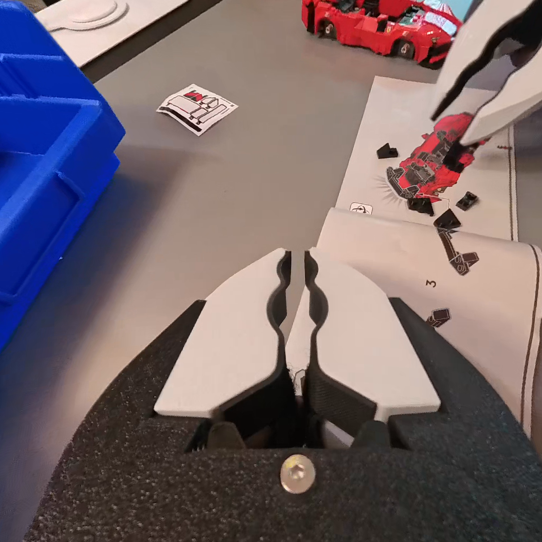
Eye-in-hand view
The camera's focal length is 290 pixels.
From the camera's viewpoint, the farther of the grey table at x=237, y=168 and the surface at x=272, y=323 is the grey table at x=237, y=168.
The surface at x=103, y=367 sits 188 mm from the camera.
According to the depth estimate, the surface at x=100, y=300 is 210 mm from the camera.
